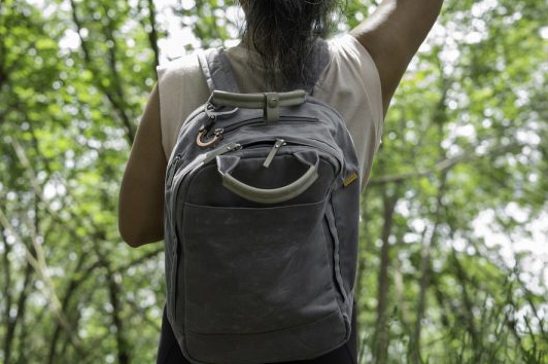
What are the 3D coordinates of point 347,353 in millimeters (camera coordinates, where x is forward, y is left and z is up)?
(1186, -120, -281)

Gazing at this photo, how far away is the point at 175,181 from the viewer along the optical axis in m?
1.06

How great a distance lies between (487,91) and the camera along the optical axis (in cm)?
753

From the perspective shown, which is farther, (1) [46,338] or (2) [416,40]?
(1) [46,338]

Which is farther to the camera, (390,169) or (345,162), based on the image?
(390,169)

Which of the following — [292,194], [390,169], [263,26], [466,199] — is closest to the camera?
[292,194]

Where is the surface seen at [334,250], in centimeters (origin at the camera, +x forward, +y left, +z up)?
(113, -9, -11)

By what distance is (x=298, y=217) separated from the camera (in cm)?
106

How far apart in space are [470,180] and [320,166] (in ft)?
31.5

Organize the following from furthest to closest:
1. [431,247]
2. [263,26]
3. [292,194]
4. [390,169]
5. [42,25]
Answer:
[431,247] > [390,169] > [42,25] > [263,26] > [292,194]

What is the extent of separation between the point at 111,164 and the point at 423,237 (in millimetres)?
3775

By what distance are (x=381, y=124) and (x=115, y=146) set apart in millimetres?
5486

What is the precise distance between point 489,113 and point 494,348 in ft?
19.3

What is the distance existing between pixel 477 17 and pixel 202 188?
6.52 m

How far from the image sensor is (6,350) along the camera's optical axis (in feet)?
21.9

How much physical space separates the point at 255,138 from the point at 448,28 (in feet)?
20.2

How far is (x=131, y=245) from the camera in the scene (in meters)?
1.33

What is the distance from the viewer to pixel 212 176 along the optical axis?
3.43 feet

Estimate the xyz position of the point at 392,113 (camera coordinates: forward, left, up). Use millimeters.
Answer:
(7214, -1181, 680)

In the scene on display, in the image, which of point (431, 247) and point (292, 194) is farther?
point (431, 247)

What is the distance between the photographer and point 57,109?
5.54 m

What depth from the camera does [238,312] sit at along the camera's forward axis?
3.52 feet

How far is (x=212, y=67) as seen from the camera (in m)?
1.24
